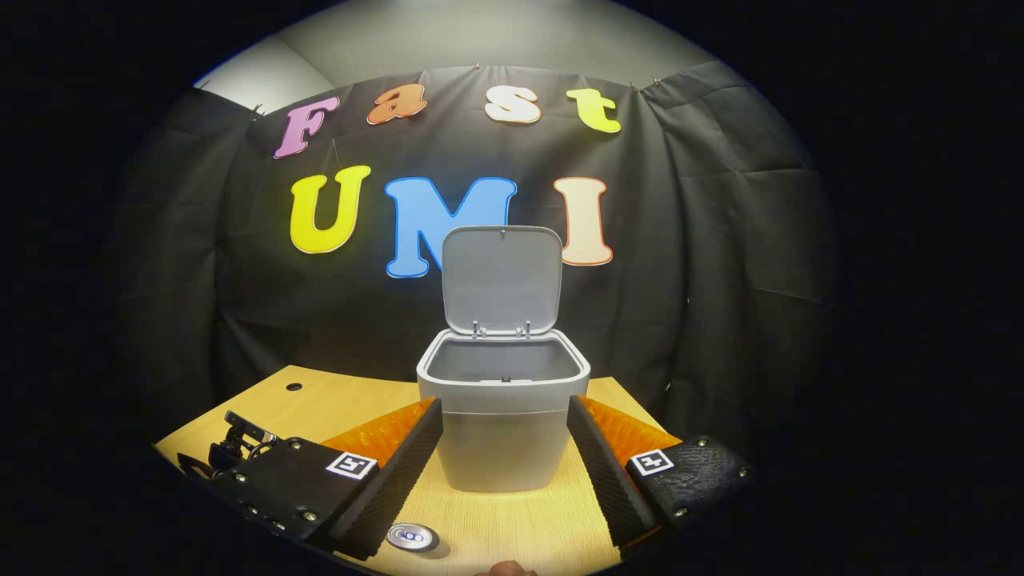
### What's the actual width across the lid at pixel x=502, y=258? (Unit: cm)
19.6

### What's the distance from my viewpoint to the grey desktop bin at pixel x=502, y=369? (Unit: cm)
45.1

### Please estimate how far the lid at pixel x=502, y=258 lies from the grey desktop bin at pixel x=502, y=369. (Unit: cm)
22.6

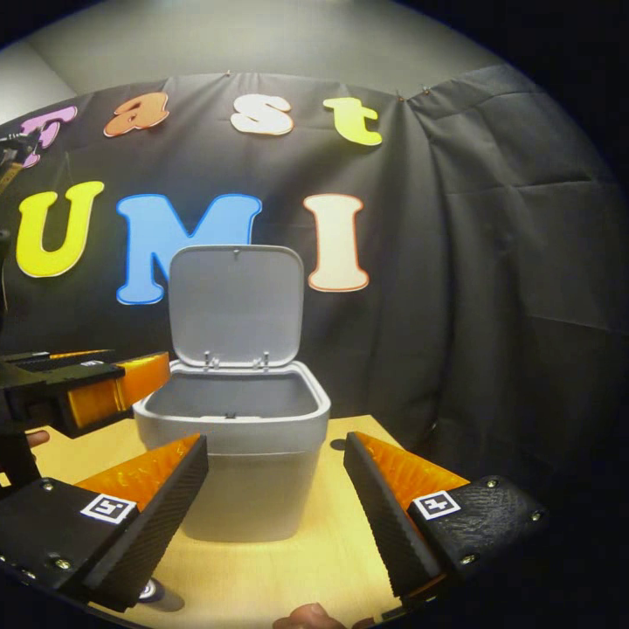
### What's the distance from my viewpoint to the lid at pixel x=235, y=282? (Unit: cm)
39.1

### Please estimate how far the lid at pixel x=235, y=282 lies from the grey desktop bin at pixel x=243, y=396. (Unit: cm)
20.4

